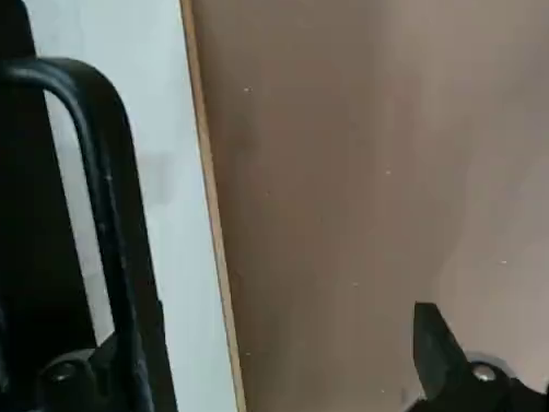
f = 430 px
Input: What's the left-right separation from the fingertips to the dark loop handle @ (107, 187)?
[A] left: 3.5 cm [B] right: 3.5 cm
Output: A
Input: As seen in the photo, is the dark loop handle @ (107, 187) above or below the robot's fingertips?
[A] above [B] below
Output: A
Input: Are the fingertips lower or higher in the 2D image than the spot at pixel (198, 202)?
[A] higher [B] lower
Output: B
